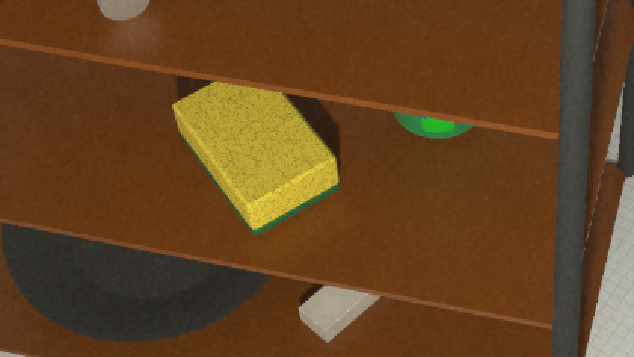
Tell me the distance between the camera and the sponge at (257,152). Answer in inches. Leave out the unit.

39.6

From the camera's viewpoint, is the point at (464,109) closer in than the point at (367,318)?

Yes.

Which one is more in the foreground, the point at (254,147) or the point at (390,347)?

point at (254,147)

